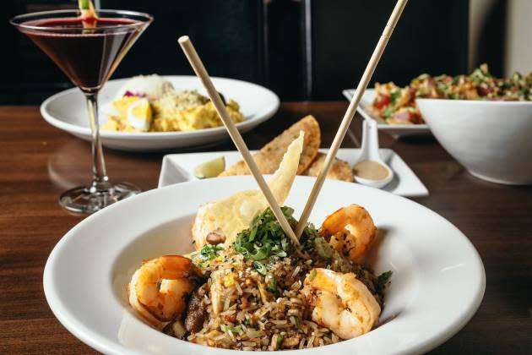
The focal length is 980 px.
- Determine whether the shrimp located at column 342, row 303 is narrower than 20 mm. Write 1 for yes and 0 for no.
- 0
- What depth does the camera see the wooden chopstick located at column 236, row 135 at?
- approximately 608 mm
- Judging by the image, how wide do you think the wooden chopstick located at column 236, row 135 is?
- approximately 6 mm
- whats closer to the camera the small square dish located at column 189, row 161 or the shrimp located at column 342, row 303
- the shrimp
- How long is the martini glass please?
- approximately 173 mm
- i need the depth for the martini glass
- approximately 859 mm
